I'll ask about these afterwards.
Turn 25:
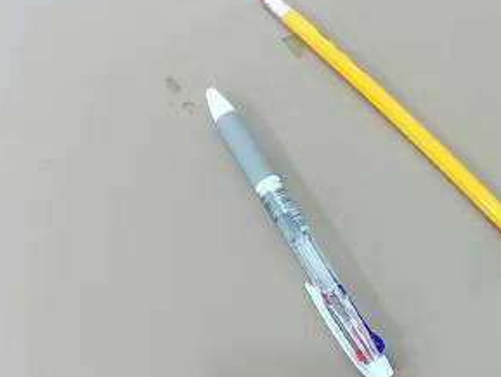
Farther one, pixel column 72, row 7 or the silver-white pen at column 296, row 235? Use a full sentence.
Between pixel column 72, row 7 and the silver-white pen at column 296, row 235, the one lying at greater depth is pixel column 72, row 7.
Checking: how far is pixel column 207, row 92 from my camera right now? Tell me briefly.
The depth at pixel column 207, row 92 is 11.0 inches.
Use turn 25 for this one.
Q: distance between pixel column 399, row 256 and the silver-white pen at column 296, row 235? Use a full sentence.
The 3D distance between pixel column 399, row 256 and the silver-white pen at column 296, row 235 comes to 1.6 inches.
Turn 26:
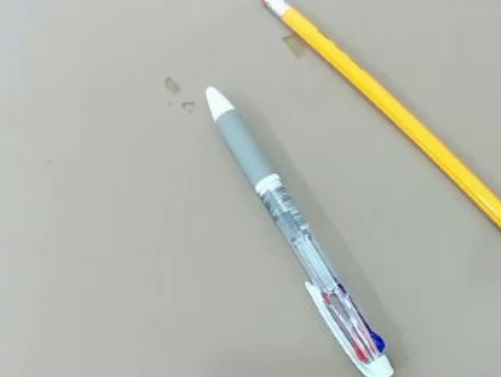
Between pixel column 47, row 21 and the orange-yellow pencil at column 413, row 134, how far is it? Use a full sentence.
The distance of the orange-yellow pencil at column 413, row 134 from pixel column 47, row 21 is about 7.8 inches.
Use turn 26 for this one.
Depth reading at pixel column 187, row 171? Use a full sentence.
The z-distance from the camera to pixel column 187, row 171 is 10.7 inches.
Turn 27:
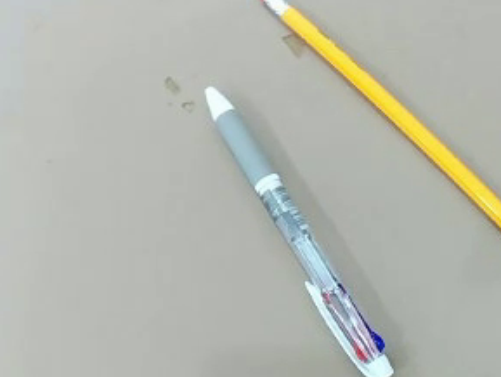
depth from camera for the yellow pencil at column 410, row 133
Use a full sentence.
The yellow pencil at column 410, row 133 lies at roughly 9.6 inches from the camera.
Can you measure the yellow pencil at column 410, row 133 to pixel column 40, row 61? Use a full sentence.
The distance separating the yellow pencil at column 410, row 133 and pixel column 40, row 61 is roughly 7.4 inches.
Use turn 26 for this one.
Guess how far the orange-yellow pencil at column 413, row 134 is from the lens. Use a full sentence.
The range from the camera to the orange-yellow pencil at column 413, row 134 is 9.6 inches.
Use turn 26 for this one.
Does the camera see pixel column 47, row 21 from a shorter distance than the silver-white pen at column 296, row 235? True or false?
False.
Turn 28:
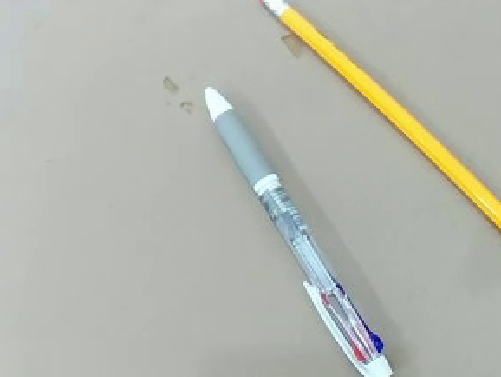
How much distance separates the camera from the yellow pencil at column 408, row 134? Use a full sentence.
The yellow pencil at column 408, row 134 appears at a camera distance of 9.6 inches.
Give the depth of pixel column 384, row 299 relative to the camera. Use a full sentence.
In this image, the depth of pixel column 384, row 299 is roughly 9.3 inches.
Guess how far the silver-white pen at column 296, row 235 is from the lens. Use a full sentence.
The silver-white pen at column 296, row 235 sits 9.7 inches from the camera.
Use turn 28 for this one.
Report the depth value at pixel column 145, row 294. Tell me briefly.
Pixel column 145, row 294 is at a depth of 10.4 inches.
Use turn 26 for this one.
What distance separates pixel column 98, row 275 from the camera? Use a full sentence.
Seen from the camera, pixel column 98, row 275 lies at a depth of 10.8 inches.
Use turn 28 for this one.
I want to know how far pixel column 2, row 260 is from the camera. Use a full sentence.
The image puts pixel column 2, row 260 at a depth of 11.4 inches.
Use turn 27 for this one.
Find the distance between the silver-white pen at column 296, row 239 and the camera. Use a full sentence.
The silver-white pen at column 296, row 239 lies at roughly 9.7 inches from the camera.
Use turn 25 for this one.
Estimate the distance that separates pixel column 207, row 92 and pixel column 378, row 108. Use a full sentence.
The direct distance between pixel column 207, row 92 and pixel column 378, row 108 works out to 3.1 inches.
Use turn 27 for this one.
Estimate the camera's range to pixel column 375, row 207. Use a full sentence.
The z-distance from the camera to pixel column 375, row 207 is 9.7 inches.
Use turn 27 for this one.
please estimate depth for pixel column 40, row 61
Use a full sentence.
Seen from the camera, pixel column 40, row 61 lies at a depth of 12.2 inches.
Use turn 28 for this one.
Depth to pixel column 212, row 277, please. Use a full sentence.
Pixel column 212, row 277 lies at roughly 10.2 inches from the camera.
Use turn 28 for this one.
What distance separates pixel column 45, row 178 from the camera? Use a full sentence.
The estimated depth of pixel column 45, row 178 from the camera is 11.5 inches.
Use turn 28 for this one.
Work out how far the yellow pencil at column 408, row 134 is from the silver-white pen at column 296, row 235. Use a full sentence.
The distance separating the yellow pencil at column 408, row 134 and the silver-white pen at column 296, row 235 is roughly 2.4 inches.
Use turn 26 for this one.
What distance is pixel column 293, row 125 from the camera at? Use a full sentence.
Seen from the camera, pixel column 293, row 125 lies at a depth of 10.4 inches.
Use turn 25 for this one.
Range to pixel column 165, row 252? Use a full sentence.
As far as I can tell, pixel column 165, row 252 is 10.5 inches from the camera.
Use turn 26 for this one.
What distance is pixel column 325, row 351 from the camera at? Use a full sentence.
The camera sees pixel column 325, row 351 at a depth of 9.4 inches.
